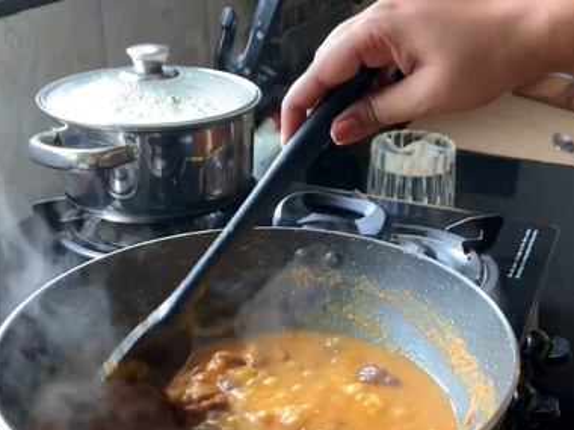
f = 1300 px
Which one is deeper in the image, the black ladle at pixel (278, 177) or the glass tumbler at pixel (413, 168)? That would be the glass tumbler.
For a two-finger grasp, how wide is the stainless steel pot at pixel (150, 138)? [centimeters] Close to 15.8 cm.
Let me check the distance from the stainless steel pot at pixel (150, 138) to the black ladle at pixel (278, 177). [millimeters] My estimate is 145 mm.
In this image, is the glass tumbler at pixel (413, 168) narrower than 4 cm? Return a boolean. False
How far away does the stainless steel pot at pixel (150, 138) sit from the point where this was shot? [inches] Somewhere near 36.1 in.
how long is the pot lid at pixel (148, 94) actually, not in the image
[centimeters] around 16.5 cm
